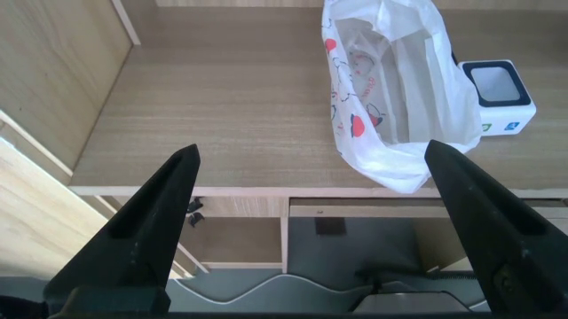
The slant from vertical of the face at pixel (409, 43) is 5°.
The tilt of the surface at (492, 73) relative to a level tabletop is 10°.
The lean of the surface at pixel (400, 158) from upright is 28°.
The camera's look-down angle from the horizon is 56°.
